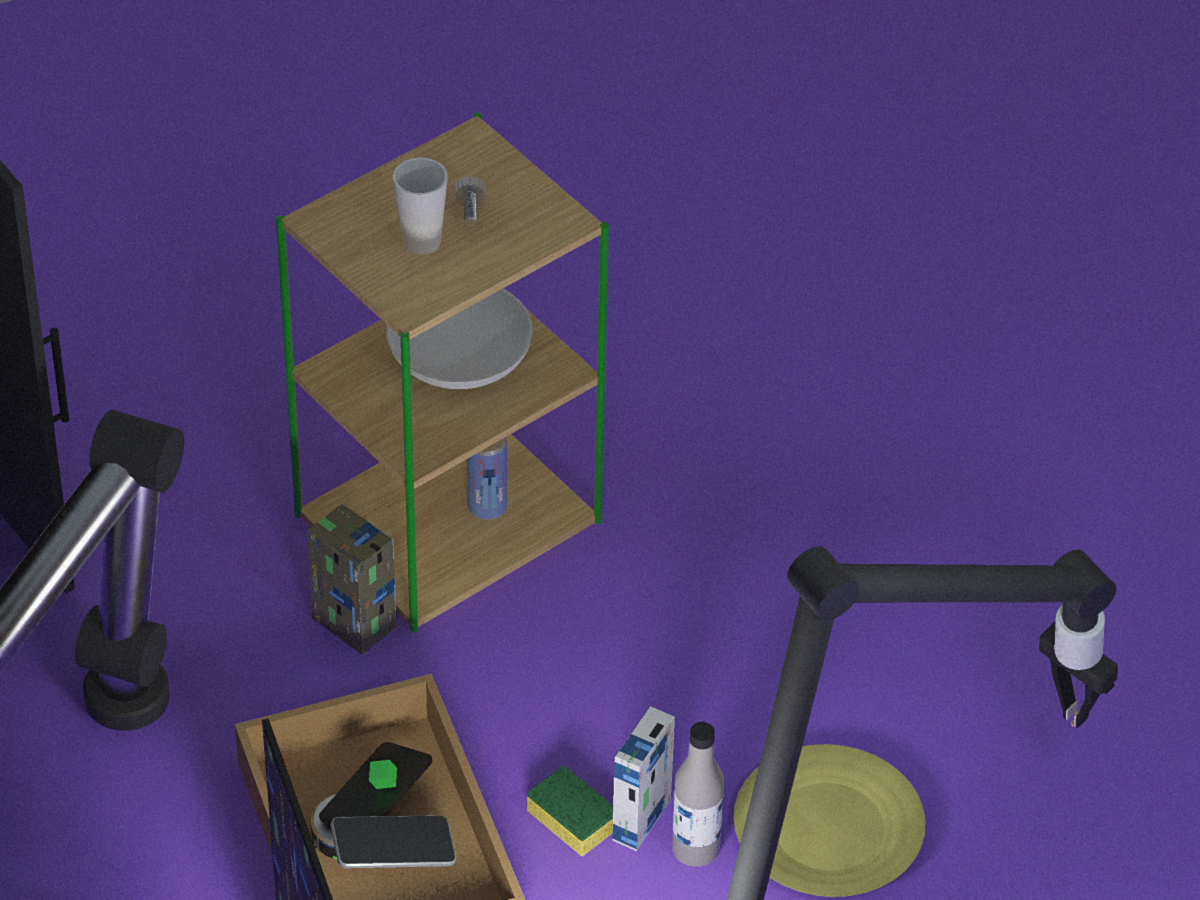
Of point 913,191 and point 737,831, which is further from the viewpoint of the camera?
point 913,191

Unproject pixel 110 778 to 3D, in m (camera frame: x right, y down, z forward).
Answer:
(-0.621, 0.417, 4.850)

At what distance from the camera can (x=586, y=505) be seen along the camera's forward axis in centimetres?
516.4

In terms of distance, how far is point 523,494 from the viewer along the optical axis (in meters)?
5.176

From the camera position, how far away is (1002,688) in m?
4.973

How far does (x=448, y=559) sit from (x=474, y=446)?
0.902ft

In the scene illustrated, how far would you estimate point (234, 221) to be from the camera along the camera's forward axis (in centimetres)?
555.2

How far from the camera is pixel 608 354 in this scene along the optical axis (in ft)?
17.646

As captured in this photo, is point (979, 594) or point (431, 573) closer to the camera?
point (979, 594)

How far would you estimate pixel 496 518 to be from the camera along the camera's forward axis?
202.58 inches

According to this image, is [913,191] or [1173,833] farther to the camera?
[913,191]

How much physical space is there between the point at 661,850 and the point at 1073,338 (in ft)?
3.567

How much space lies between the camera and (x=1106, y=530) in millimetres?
5165

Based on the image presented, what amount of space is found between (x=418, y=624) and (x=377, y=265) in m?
0.559

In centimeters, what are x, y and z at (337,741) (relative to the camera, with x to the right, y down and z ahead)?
(-33.6, 37.3, 489.2)

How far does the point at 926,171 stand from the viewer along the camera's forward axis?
5648 millimetres

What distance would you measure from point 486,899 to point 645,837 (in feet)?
0.724

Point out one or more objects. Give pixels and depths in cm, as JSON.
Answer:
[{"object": "box", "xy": [352, 578], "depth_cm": 489.5}, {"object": "phone", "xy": [365, 793], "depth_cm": 477.4}]
